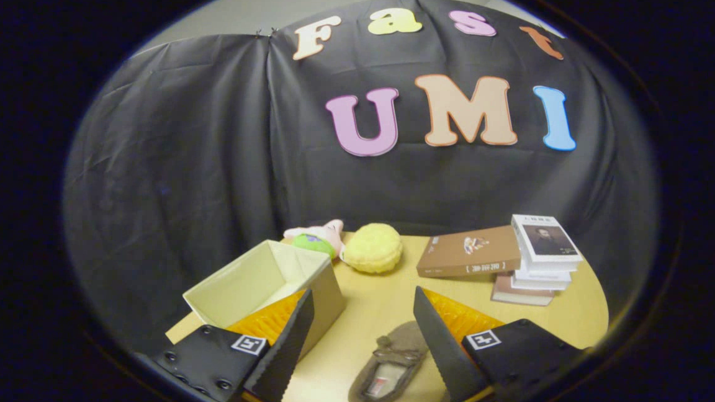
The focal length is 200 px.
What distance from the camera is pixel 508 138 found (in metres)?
0.560

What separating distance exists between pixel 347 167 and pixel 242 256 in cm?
60.5

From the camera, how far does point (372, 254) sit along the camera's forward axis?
49.1cm

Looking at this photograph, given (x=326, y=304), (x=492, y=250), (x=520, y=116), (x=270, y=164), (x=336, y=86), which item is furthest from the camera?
(x=270, y=164)

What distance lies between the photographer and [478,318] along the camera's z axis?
0.263ft

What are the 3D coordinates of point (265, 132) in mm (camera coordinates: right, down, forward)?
(-434, -377, 849)

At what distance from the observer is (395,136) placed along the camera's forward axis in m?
0.738

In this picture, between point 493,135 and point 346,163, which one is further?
point 346,163

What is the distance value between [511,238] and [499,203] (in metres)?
0.312

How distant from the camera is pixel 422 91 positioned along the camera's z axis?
62.5 cm

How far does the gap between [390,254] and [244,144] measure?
2.637ft

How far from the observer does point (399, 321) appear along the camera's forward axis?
1.160 feet

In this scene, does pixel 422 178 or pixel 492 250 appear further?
pixel 422 178

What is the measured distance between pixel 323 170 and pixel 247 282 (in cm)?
65.1

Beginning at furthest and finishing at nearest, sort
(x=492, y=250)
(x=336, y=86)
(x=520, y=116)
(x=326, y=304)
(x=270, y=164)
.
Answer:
(x=270, y=164)
(x=336, y=86)
(x=520, y=116)
(x=492, y=250)
(x=326, y=304)

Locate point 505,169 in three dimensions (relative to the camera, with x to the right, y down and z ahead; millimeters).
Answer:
(544, -147, 603)

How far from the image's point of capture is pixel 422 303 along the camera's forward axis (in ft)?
0.371

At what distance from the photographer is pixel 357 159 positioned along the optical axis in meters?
0.837

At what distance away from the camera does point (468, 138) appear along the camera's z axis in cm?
62.6

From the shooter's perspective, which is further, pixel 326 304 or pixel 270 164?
pixel 270 164

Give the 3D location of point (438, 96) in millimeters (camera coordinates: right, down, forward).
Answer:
(288, -445, 611)

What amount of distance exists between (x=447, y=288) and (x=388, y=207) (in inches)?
19.53

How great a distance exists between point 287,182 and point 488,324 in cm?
95.7
